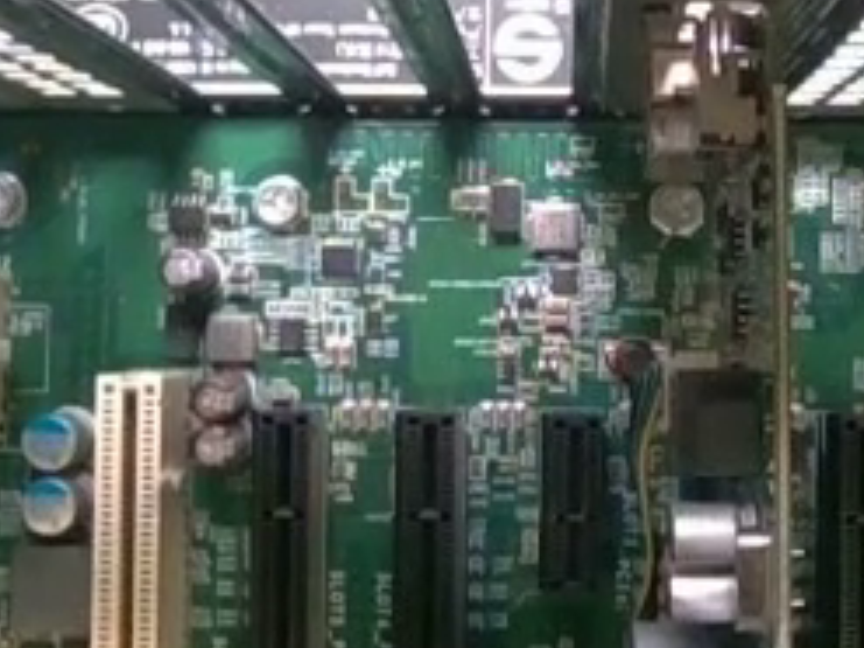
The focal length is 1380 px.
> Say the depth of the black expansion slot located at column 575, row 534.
Roughly 19.9 cm.
